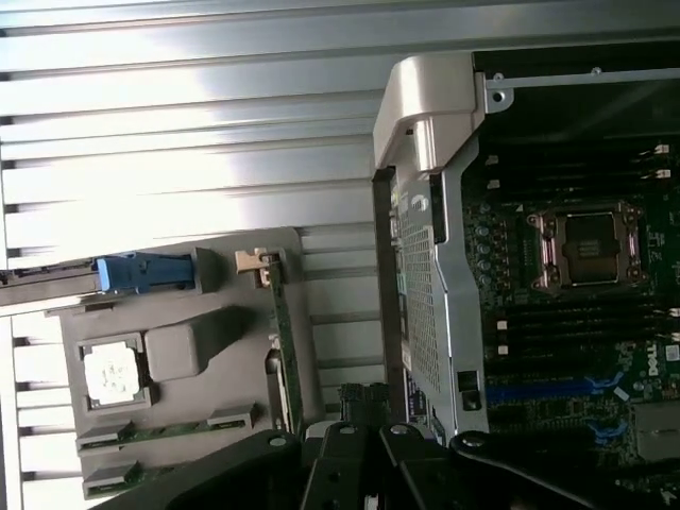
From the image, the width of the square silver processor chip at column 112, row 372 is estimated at 4.4 cm.
